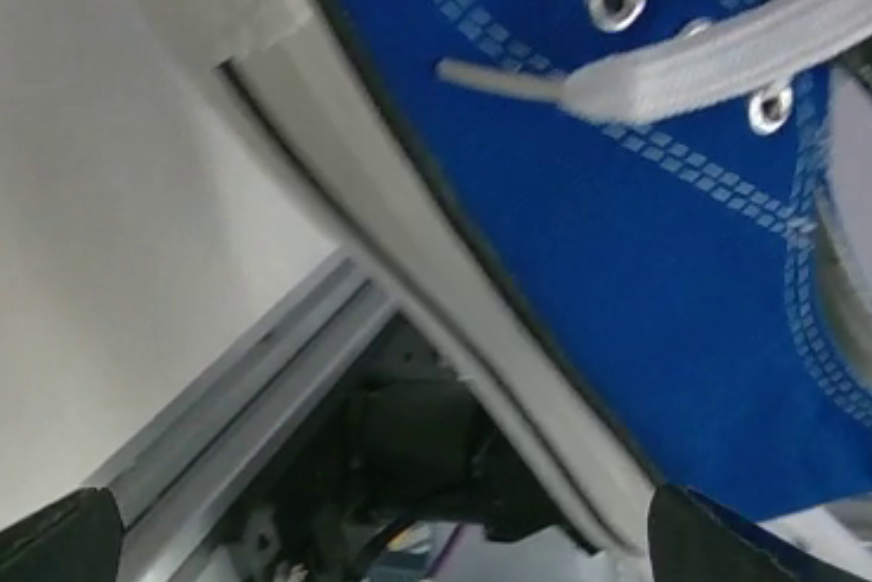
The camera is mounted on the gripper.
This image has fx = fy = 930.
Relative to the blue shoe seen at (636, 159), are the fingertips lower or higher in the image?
Lower.
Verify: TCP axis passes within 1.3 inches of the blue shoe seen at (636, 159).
No.
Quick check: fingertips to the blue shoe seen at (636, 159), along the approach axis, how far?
1.8 inches.
